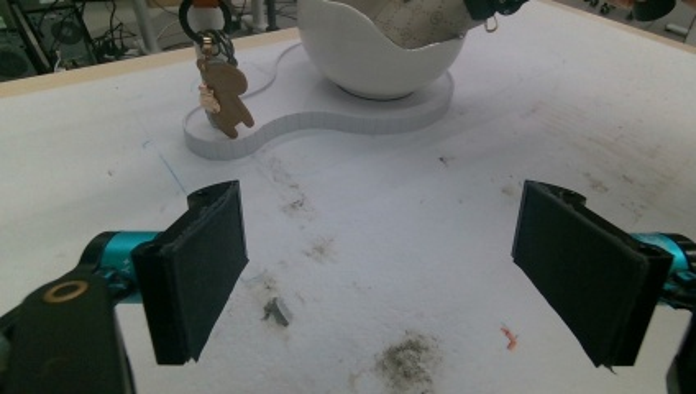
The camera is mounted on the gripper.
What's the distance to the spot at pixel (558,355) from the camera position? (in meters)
Close to 0.172 meters.
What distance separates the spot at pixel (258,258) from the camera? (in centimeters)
It's roughly 19.7 centimeters from the lens.
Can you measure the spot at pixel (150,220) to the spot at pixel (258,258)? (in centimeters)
Estimated: 7.1 centimeters.
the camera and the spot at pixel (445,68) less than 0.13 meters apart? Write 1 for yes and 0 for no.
0
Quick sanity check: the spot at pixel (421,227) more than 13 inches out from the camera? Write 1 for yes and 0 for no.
0
